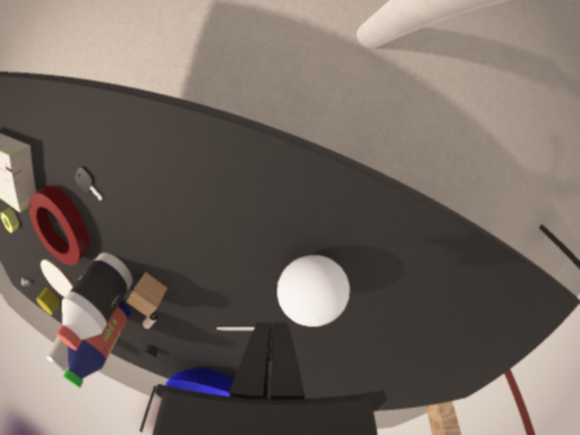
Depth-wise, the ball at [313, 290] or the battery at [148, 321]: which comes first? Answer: the ball
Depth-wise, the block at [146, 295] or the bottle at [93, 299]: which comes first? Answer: the bottle
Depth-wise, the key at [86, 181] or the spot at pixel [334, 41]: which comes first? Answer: the key at [86, 181]
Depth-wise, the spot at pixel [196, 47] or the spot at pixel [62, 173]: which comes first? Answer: the spot at pixel [62, 173]
